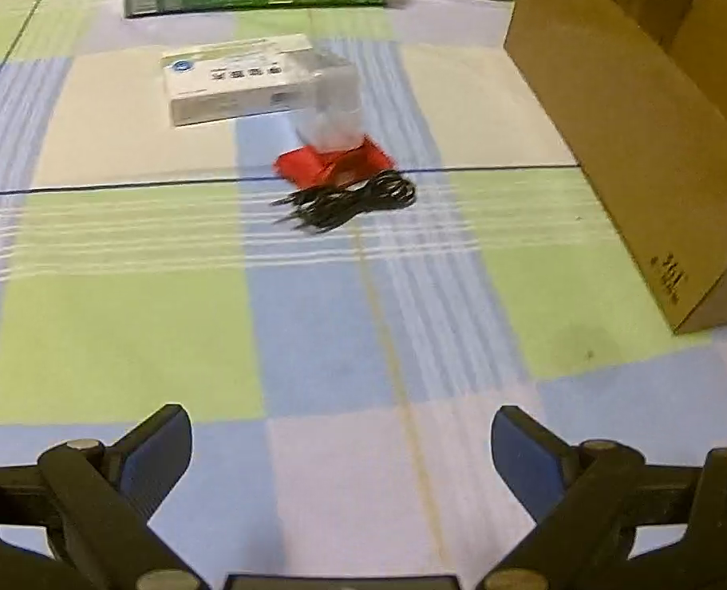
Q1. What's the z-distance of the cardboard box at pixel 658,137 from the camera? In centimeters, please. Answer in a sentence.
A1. The camera is 33.7 cm from the cardboard box at pixel 658,137.

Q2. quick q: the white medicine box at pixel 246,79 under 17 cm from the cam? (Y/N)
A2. N

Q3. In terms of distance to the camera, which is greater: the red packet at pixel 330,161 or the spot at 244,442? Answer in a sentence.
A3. The red packet at pixel 330,161 is more distant.

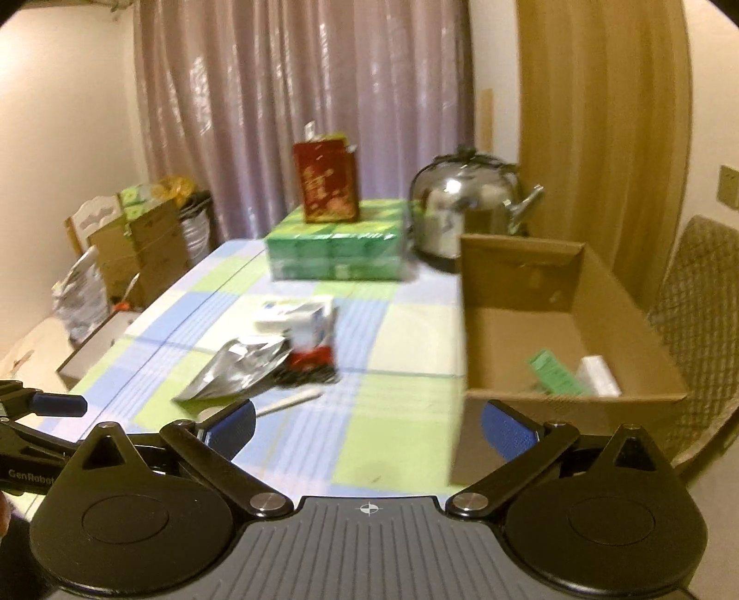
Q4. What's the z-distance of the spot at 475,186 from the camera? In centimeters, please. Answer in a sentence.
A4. The camera is 59.5 cm from the spot at 475,186.

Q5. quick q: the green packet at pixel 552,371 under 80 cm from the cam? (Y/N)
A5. Y

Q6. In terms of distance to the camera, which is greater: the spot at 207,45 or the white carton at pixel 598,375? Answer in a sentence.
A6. The spot at 207,45 is more distant.

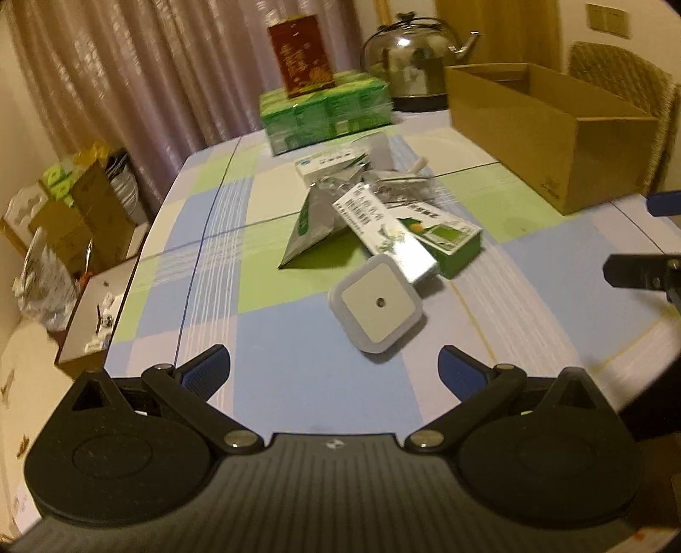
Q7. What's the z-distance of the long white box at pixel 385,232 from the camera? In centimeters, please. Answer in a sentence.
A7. The camera is 29.3 cm from the long white box at pixel 385,232.

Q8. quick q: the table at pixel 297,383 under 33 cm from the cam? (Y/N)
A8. Y

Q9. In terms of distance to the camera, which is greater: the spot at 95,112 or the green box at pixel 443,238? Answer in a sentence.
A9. The spot at 95,112 is more distant.

